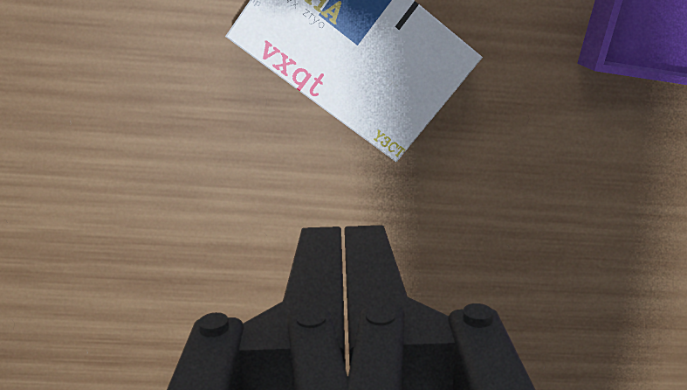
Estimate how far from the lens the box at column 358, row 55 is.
13.2 in
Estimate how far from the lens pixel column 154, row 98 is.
14.5 in
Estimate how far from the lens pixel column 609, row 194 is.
16.0 in
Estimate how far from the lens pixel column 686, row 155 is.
15.8 in
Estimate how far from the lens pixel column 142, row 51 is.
14.1 in
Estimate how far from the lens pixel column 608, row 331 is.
17.5 in
